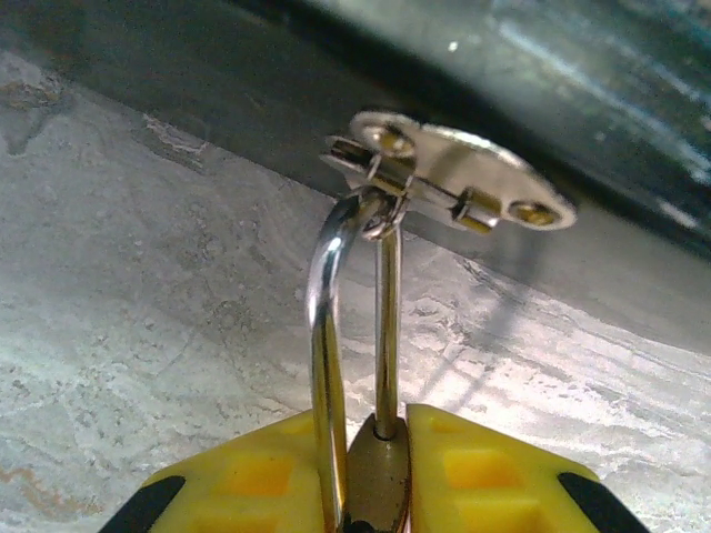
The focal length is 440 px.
whats the distance to the padlock at <374, 494> from the gripper fingers
(in centimetres)
2.2 centimetres
